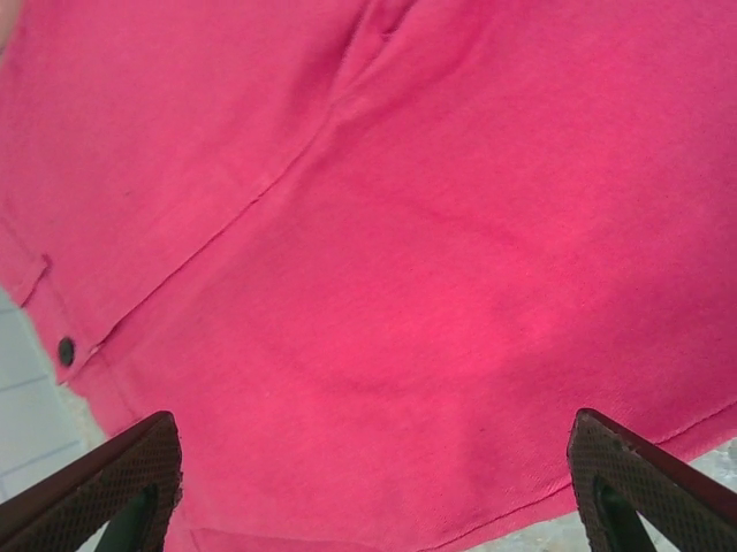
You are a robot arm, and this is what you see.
1. Is pixel [36, 472] out past 20 centimeters from the camera? Yes or no?
yes
2. Is pixel [407, 324] out past 10 centimeters from the camera? Yes or no?
yes
3. Is pixel [95, 384] out past 20 centimeters from the camera? Yes or no?
yes
4. Is pixel [661, 27] out past 9 centimeters from the camera? Yes or no?
yes
5. Is pixel [661, 260] out past 34 centimeters from the camera? Yes or no?
no
